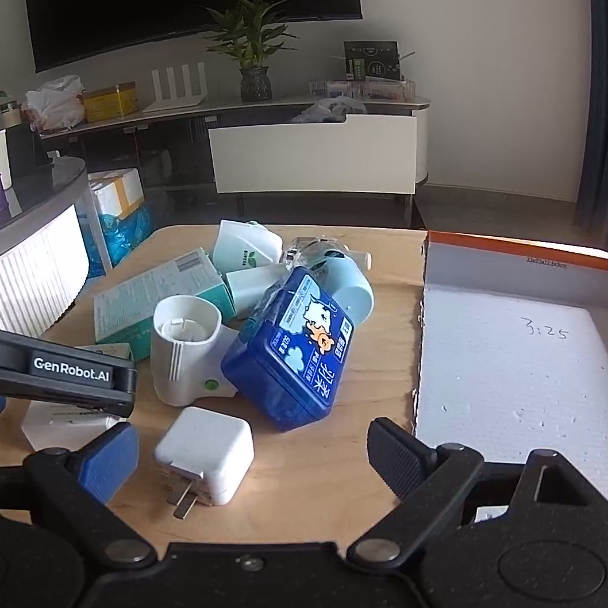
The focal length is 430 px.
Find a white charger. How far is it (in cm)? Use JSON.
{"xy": [203, 456], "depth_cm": 19.0}
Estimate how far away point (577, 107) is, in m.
1.084
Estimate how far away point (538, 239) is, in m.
1.222
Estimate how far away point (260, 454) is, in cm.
22.3
